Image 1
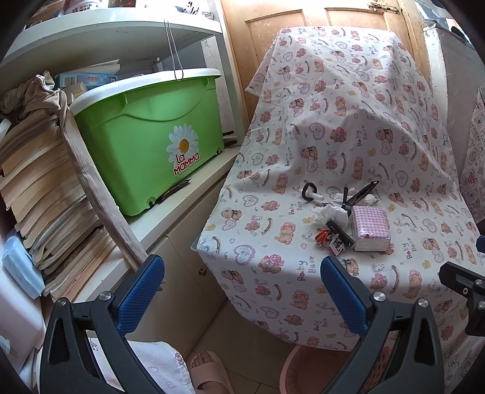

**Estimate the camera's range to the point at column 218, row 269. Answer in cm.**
27.7

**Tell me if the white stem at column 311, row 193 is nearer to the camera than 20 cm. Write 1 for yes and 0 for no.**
0

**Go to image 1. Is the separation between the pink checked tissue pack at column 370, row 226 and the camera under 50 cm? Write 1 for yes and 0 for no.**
1

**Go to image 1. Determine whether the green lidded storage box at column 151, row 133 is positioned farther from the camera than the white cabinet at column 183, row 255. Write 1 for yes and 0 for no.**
0

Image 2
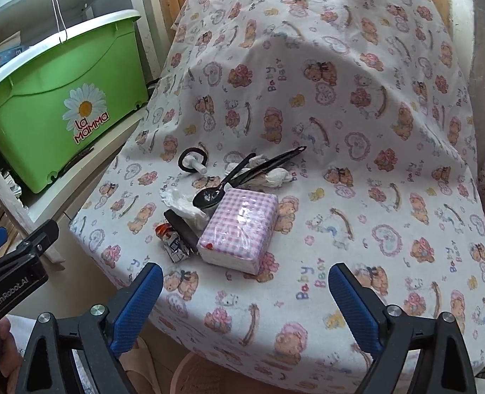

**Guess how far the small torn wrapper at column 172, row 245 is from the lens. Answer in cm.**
19.3

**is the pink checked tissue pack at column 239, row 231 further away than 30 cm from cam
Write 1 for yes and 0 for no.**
0

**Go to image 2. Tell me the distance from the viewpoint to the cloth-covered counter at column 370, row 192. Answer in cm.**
21.6

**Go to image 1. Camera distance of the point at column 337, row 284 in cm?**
8.0

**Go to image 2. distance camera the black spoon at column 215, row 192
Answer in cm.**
22.2

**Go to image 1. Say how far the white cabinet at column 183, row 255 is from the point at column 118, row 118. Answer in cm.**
32.2

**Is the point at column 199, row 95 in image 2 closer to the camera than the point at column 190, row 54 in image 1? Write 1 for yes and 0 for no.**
1

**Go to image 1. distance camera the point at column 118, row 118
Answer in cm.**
25.4

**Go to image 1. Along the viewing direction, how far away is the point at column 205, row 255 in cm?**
27.9

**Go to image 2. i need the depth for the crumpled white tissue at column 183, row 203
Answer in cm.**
19.7

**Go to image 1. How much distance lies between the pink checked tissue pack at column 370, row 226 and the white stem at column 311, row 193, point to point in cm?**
13.6

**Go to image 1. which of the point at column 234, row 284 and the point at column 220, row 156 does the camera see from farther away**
point at column 220, row 156

